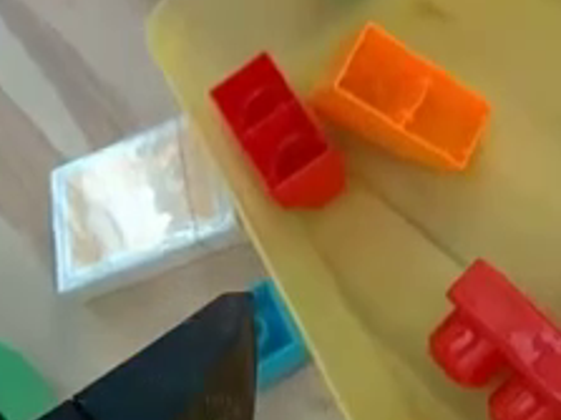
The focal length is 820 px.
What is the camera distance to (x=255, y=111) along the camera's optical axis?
1.167 feet

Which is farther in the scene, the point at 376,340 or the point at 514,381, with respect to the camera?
the point at 376,340

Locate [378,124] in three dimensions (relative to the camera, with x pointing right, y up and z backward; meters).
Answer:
(0.040, 0.034, -0.328)

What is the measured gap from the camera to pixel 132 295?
38.5 cm

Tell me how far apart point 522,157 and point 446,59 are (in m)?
0.062

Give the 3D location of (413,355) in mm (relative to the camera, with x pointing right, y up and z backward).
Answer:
(53, -57, -319)

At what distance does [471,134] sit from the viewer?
1.059 ft

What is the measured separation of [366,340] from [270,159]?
0.084 metres

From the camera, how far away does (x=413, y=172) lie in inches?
13.76

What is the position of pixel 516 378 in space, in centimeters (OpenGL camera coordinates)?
(8.0, -5.7, -27.4)

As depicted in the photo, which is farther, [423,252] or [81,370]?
[81,370]

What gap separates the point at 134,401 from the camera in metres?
0.076

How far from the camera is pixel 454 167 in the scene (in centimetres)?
32.6

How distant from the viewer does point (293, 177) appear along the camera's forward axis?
333mm

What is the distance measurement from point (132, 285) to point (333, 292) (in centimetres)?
10.0

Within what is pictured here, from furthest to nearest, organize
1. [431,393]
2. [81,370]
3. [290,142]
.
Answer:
1. [81,370]
2. [290,142]
3. [431,393]

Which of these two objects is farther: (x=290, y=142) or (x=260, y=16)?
(x=260, y=16)

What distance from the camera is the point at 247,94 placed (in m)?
0.359

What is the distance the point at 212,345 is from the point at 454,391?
0.236 m

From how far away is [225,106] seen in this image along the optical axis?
35.8 centimetres

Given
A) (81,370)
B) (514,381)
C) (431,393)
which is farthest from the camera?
(81,370)

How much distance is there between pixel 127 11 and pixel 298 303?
0.232 metres

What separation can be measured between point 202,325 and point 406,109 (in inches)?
9.55
